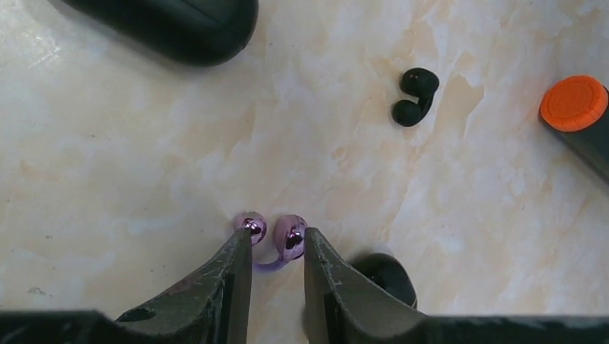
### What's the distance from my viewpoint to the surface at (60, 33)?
about 11.8 centimetres

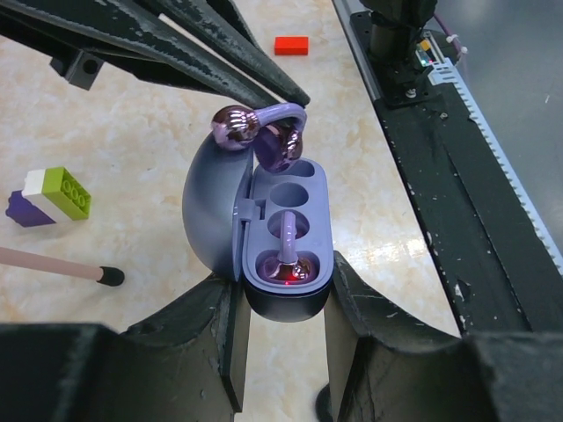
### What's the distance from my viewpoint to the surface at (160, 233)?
about 43.8 centimetres

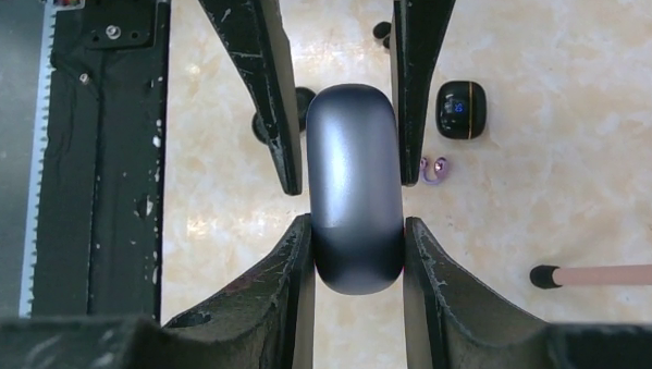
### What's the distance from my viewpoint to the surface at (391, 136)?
about 13.6 centimetres

